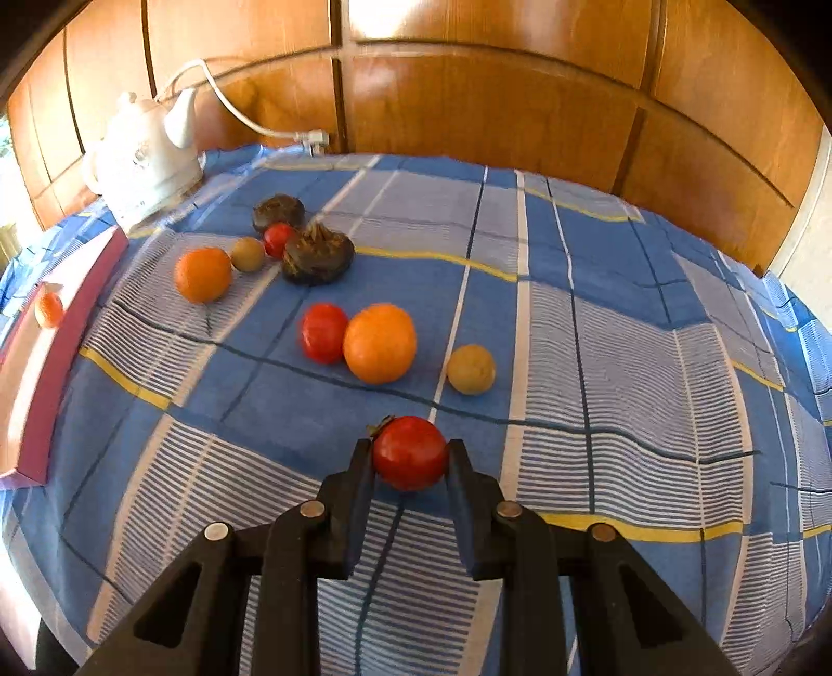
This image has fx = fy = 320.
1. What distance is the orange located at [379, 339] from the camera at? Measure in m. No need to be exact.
0.14 m
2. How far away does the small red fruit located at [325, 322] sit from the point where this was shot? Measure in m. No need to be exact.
0.15 m
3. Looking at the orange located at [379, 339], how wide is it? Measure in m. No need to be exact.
0.03 m
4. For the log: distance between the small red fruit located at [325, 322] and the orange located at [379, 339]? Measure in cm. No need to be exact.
3 cm
